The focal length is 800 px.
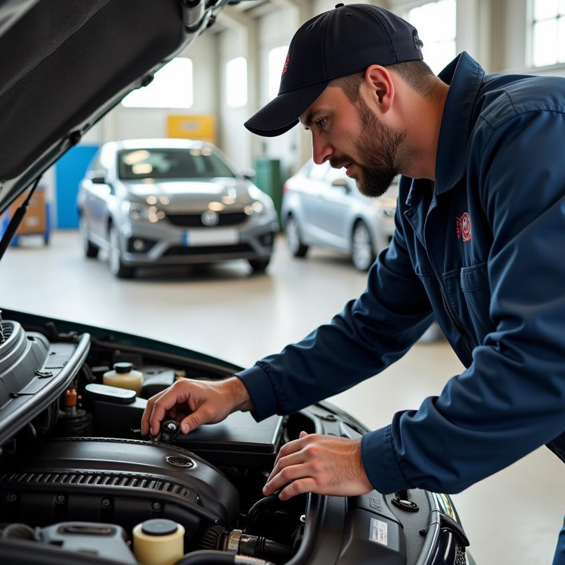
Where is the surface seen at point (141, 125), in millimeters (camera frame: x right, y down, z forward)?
(-2433, -2716, 13848)

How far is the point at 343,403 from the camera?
145 inches

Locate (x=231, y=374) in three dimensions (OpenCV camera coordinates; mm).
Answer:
(-120, 218, 1887)

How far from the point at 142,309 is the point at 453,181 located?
15.5 ft

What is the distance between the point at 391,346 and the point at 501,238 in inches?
23.0

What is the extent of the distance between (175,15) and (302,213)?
6523 mm

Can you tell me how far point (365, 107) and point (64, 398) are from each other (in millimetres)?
846

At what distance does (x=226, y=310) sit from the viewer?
579cm

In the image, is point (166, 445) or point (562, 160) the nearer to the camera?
point (562, 160)

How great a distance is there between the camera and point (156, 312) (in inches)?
225

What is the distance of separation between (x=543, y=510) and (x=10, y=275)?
5865 mm

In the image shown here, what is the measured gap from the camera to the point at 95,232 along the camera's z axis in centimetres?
784

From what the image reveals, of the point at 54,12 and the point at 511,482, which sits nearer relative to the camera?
the point at 54,12

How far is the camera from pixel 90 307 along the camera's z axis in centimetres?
587

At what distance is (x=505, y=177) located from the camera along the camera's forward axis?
1.12m

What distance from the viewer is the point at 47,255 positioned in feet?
29.3

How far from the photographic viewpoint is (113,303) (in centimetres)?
603

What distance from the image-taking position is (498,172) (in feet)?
3.74

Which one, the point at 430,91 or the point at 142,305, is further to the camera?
the point at 142,305

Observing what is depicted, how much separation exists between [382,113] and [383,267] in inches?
18.6

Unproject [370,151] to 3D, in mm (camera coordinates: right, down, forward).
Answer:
(144, -214, 1303)

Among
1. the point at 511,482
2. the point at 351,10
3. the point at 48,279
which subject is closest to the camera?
the point at 351,10

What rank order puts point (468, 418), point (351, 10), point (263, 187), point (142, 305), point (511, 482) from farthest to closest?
1. point (263, 187)
2. point (142, 305)
3. point (511, 482)
4. point (351, 10)
5. point (468, 418)
